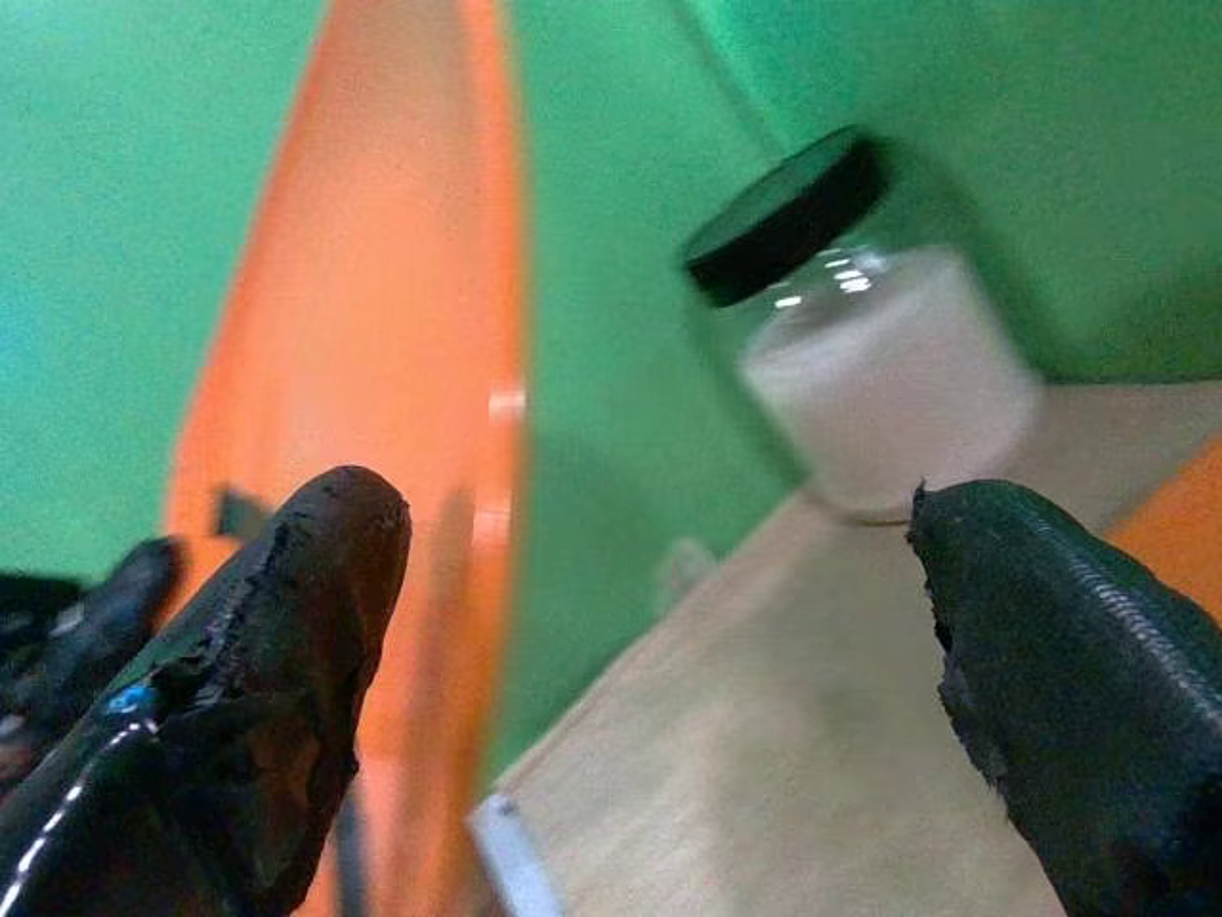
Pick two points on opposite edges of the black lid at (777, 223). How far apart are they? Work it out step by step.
Actual span ≈ 9.1 cm
Opposite edges: (697, 281), (877, 152)
Span in pixels = √((877 - 697)² + (281 - 152)²) = 221 px
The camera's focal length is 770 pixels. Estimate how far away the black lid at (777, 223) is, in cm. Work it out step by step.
Distance from the camera = focal length × actual span / span in pixels = 770 × 9.1 / 221 = 31.7 cm
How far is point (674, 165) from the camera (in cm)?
40.8
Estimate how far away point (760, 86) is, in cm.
39.5
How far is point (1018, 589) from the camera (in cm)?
7.6
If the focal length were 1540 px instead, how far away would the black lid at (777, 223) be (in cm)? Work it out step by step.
Distance from the camera = focal length × actual span / span in pixels = 1540 × 9.1 / 221 = 63.4 cm
